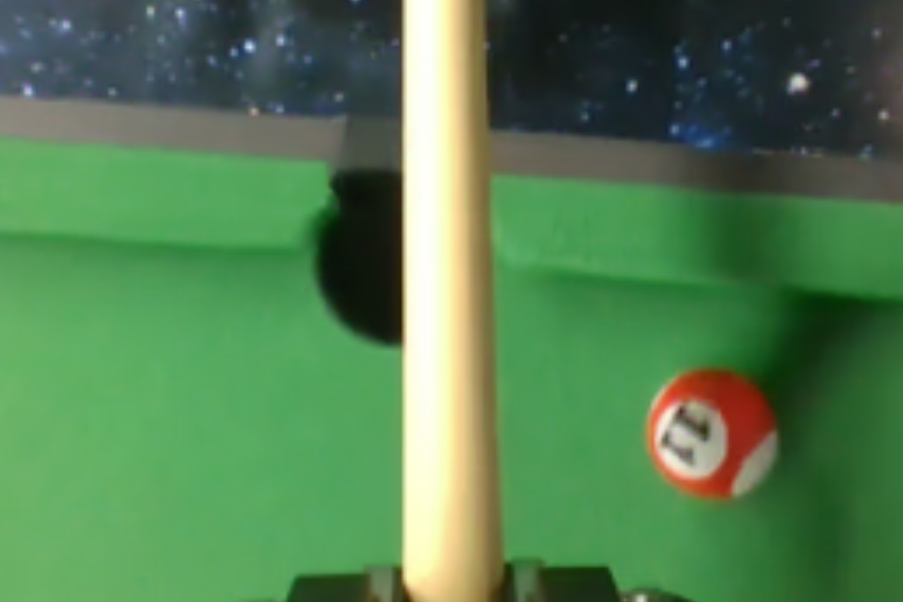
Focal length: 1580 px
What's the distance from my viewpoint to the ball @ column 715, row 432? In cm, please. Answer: 29.6 centimeters.
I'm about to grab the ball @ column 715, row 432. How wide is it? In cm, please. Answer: 2.4 centimeters.
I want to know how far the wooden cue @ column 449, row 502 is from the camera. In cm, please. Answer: 16.7 centimeters.
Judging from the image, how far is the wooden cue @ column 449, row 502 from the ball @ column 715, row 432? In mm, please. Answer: 138 millimeters.
